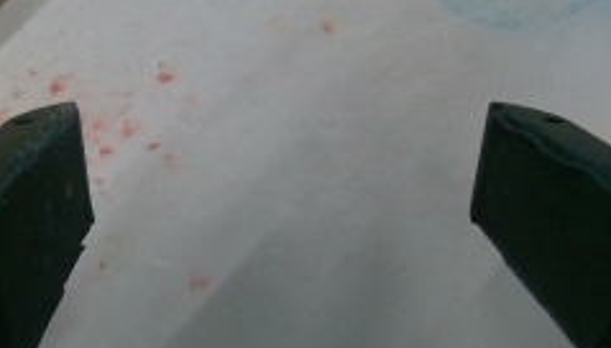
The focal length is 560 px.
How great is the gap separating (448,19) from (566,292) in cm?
8.4

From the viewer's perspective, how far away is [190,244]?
130 mm

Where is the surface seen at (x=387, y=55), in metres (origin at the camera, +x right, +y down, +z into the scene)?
(0.021, -0.031, 0.146)

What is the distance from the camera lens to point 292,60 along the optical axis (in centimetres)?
14.8

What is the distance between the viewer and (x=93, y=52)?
157 mm

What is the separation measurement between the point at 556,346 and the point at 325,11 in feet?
0.32

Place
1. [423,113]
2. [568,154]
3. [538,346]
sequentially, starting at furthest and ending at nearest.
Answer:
[423,113] → [538,346] → [568,154]

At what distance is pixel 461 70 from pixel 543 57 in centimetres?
1.9

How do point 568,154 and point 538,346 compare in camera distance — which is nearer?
point 568,154

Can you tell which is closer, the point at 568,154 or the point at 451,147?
the point at 568,154

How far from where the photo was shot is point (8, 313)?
71 mm

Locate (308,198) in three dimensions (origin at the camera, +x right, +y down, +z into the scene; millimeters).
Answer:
(0, 6, 132)

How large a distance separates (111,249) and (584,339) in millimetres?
99

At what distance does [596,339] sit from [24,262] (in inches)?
3.25

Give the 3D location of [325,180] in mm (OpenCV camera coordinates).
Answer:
(5, 1, 133)

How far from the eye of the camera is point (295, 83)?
145 mm

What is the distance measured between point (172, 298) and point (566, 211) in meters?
0.08

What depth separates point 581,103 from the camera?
0.442ft

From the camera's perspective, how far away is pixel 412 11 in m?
0.15

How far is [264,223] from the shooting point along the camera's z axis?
0.427 ft

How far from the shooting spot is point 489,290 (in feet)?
0.39

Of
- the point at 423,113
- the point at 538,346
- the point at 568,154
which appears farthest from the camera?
the point at 423,113
